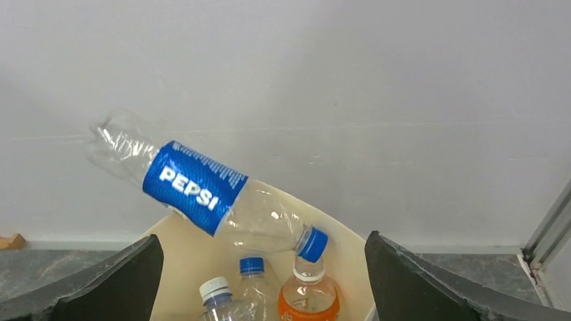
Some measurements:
Operator: How far apart are the jaw tips and the bin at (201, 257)?
Options: 264 millimeters | 142 millimeters | 492 millimeters | 76 millimeters
Robot: 264 millimeters
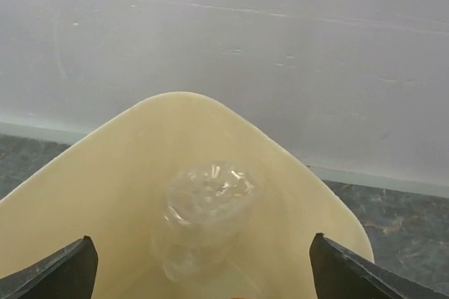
Operator: How far apart are the jaw tips and the bin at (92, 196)?
Options: 43 millimeters | 87 millimeters | 21 millimeters | 179 millimeters
Robot: 179 millimeters
